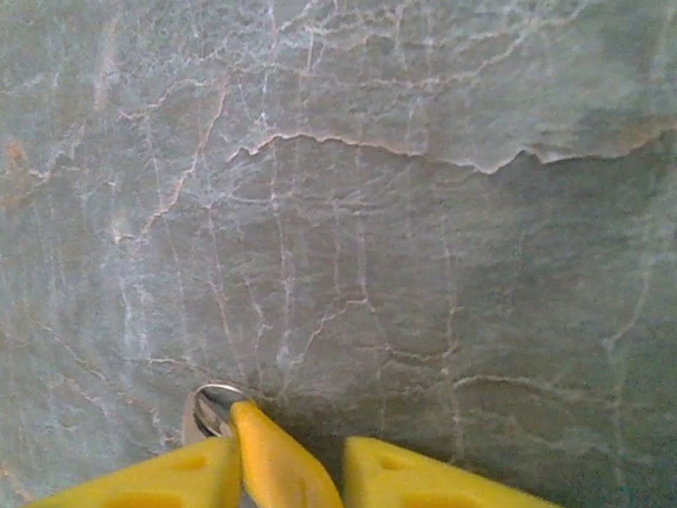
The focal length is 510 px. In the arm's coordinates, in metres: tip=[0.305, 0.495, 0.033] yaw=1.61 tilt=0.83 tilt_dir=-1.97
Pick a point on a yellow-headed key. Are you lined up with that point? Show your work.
Yellow-headed key: pixel (281, 482)
Going straight down, the gripper lands at: (294, 459)
Gap right in the picture ≈ -0.001 m
Gap up in the picture ≈ -0.004 m
Picture right, in the arm's axes = (cos(yaw), sin(yaw)) = (cos(1.61), sin(1.61)) = (-0.039, 0.999)
Picture up, in the arm's axes = (-sin(yaw), cos(yaw)) = (-0.999, -0.039)
Move = gap right · picture right + gap up · picture up = -0.001 · (-0.039, 0.999) + (-0.004) · (-0.999, -0.039) = (0.004, -0.001) m
Goal = tip + move = (0.305, 0.495) + (0.004, -0.001) = (0.309, 0.494) m
Length of the move = √(0.004² + (-0.001)²) = 0.004 m
Lined up (within 0.02 m)? 0.004 < 0.02, so yes
